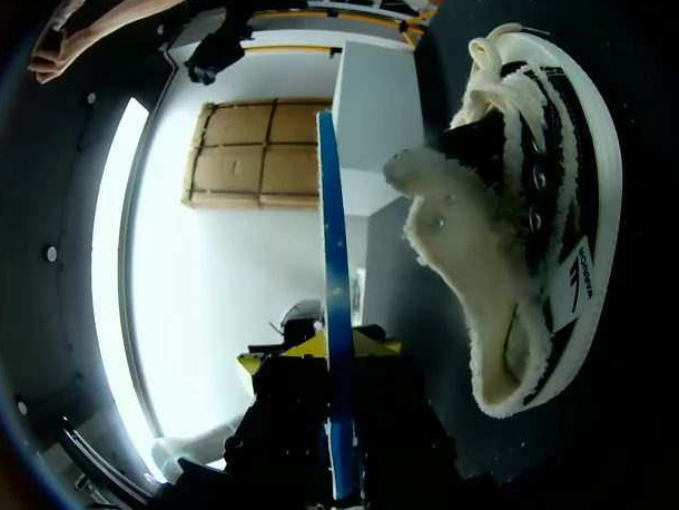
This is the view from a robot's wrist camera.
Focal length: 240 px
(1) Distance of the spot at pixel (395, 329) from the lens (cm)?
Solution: 41.7
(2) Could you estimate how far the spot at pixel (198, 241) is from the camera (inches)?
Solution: 56.8
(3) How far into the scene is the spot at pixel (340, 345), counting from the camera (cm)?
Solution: 8.1
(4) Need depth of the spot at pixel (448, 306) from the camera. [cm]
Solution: 25.3
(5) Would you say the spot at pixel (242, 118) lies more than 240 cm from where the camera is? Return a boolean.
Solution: false
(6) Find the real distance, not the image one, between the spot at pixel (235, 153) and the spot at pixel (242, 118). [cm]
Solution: 28.4
